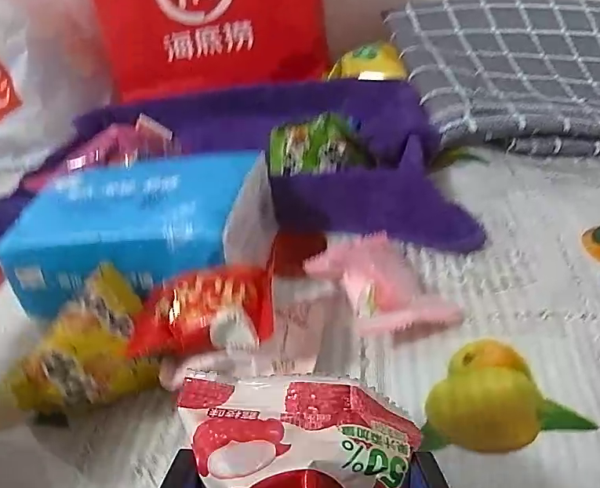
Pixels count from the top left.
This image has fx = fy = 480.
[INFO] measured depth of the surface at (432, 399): 19.5 cm
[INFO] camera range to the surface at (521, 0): 46.8 cm
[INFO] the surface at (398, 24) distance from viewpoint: 48.1 cm
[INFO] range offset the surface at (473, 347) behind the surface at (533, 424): 4.0 cm
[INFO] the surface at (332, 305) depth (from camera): 25.3 cm
